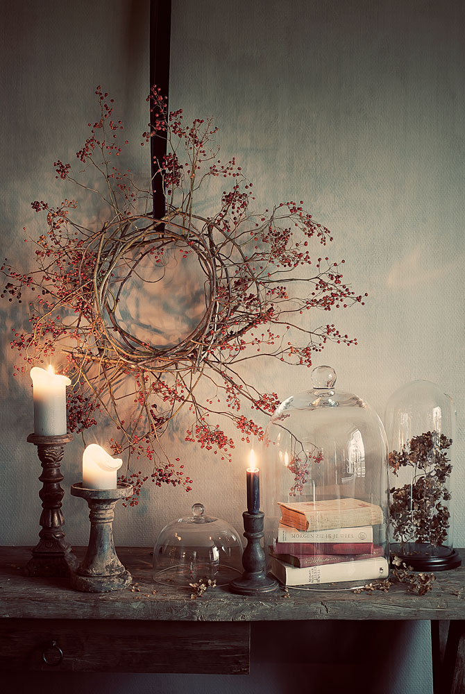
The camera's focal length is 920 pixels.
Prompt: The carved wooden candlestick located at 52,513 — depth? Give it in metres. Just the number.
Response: 1.73

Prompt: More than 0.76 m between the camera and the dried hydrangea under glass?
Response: Yes.

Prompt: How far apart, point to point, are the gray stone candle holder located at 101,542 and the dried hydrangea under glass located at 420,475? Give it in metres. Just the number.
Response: 0.62

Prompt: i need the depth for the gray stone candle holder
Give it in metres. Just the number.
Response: 1.64

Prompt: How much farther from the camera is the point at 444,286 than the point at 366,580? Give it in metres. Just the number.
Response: 0.26

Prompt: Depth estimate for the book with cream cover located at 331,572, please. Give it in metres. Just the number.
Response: 1.64

